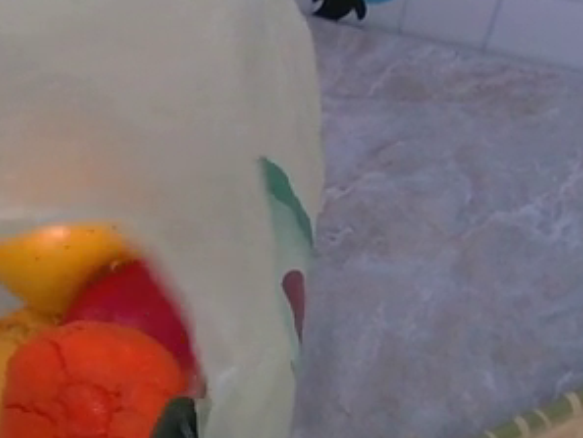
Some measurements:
lens-to-fruits at (85, 411) distance (inches): 6.0
the surface at (476, 120)/the surface at (544, 313) farther from lens: surface at (476, 120)
nearer of the surface at (40, 437) and the surface at (393, 230): surface at (40, 437)
the surface at (371, 130) range from camera (inches): 19.4
